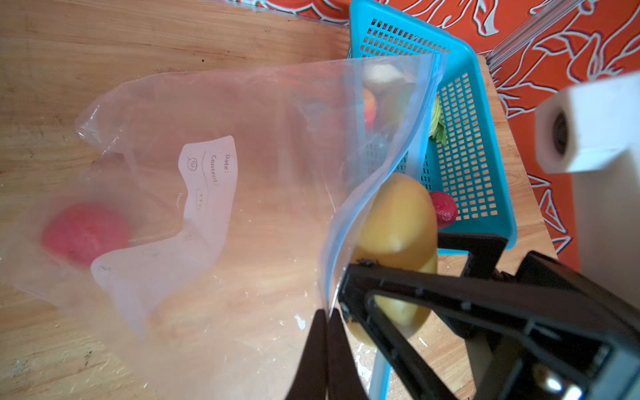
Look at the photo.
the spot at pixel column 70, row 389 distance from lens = 0.212 m
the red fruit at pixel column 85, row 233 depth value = 0.239 m
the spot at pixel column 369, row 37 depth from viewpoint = 0.386 m
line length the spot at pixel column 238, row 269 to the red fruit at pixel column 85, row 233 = 0.161 m
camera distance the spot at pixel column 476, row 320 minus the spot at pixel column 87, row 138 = -0.193 m
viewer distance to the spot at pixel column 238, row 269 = 0.287 m
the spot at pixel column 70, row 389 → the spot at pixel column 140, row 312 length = 0.072 m
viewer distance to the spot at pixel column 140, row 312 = 0.242 m
